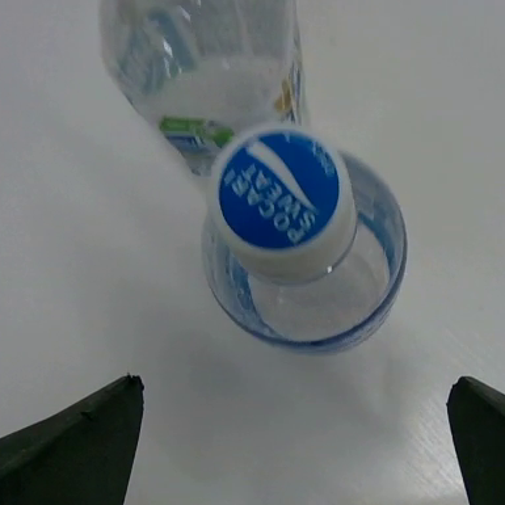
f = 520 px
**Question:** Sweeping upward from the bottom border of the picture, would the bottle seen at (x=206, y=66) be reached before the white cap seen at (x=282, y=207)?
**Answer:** No

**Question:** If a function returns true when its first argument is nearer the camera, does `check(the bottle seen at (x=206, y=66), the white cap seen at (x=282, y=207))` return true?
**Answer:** No

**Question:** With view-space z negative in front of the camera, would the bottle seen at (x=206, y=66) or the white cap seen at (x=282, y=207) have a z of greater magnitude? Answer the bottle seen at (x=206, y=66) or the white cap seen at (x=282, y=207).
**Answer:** The bottle

